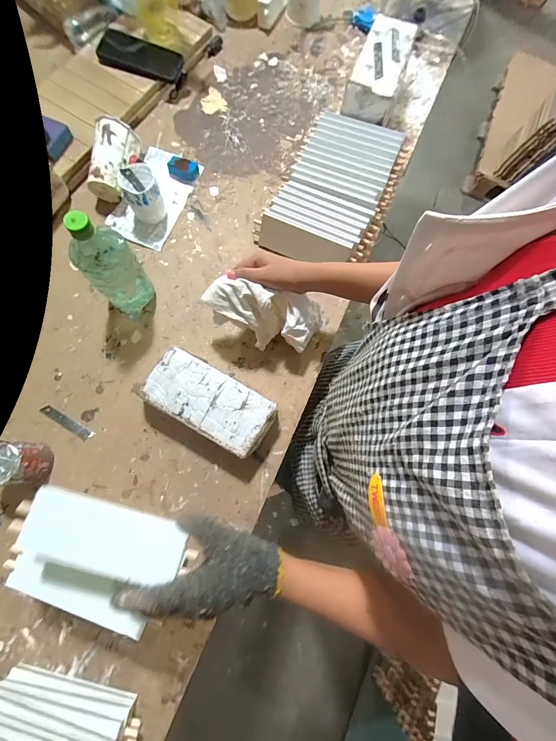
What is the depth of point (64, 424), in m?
0.53
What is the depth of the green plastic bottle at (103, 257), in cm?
50.1
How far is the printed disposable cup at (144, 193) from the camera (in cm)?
61.2
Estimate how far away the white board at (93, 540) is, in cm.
35.3
